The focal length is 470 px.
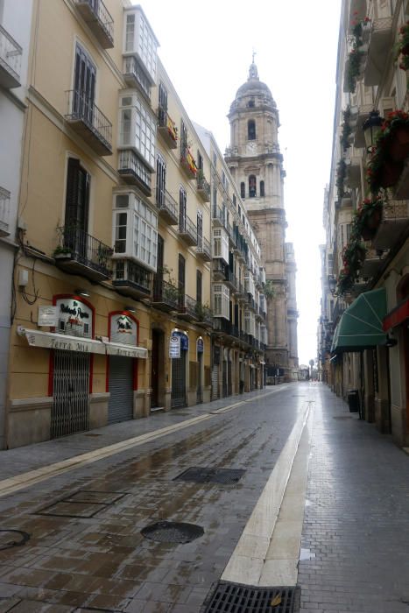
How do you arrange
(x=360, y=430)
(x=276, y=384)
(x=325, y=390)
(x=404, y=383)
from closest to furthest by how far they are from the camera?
1. (x=404, y=383)
2. (x=360, y=430)
3. (x=325, y=390)
4. (x=276, y=384)

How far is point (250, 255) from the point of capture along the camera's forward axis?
45.6 metres

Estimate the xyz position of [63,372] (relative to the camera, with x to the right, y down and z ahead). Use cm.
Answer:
(-376, 176, 1253)

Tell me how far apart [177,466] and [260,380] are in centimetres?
4634

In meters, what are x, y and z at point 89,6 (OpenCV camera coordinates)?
(-3.29, -8.61, 13.49)

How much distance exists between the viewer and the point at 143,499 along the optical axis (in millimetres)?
6438

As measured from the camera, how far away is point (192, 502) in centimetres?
636

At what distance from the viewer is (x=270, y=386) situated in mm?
59750

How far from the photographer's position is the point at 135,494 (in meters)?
6.71

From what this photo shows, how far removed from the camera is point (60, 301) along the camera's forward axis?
40.7 feet

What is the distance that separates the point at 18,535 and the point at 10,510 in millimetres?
1075

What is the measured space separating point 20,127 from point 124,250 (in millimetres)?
5317

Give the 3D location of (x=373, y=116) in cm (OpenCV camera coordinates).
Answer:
(380, -428, 1057)

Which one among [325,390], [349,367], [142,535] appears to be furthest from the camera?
[325,390]

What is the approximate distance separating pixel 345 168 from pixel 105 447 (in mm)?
12740

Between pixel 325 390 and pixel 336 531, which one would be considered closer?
pixel 336 531

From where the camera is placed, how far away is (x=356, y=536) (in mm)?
5031

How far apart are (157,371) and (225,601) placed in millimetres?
17506

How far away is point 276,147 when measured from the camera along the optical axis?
226 feet

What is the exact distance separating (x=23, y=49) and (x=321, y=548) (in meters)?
12.0

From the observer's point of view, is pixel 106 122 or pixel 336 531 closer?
pixel 336 531

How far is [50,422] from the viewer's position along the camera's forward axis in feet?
38.6

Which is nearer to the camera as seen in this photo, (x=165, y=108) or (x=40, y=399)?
(x=40, y=399)
